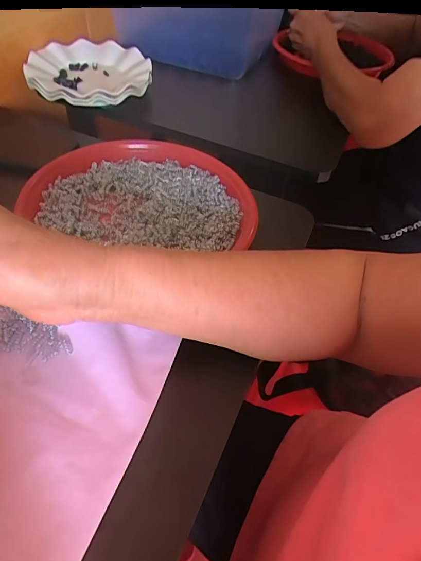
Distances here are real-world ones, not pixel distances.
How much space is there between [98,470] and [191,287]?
0.441 ft

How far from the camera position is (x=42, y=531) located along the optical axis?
22.8cm

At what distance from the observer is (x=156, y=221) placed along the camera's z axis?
1.300ft

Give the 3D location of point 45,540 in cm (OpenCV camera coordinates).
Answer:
(-9.6, 15.1, 22.6)

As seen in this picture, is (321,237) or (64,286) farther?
(321,237)

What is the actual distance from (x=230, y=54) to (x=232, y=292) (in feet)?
1.913

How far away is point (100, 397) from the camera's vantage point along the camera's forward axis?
0.286 meters

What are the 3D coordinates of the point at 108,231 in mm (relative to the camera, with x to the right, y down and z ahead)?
(-104, -50, 398)

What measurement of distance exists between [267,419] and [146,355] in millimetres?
243

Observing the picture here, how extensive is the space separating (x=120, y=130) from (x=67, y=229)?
0.303m

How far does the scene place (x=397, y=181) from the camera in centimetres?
67.5

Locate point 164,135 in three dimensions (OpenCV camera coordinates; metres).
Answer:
(-0.068, -0.217, 0.579)

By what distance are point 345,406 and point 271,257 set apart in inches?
16.23

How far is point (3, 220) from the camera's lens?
0.218 m

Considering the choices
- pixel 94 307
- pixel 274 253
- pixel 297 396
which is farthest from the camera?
pixel 297 396

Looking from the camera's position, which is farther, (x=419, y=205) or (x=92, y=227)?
(x=419, y=205)

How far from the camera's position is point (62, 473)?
25.0 centimetres

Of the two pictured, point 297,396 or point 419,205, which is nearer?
point 297,396

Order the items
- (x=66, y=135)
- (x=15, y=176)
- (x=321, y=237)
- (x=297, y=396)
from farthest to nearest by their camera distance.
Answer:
(x=321, y=237)
(x=297, y=396)
(x=66, y=135)
(x=15, y=176)

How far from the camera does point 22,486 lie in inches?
9.57

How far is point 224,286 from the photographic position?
27.1cm

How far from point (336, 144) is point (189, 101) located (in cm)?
32.5

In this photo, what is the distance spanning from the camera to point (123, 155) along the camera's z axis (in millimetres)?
473
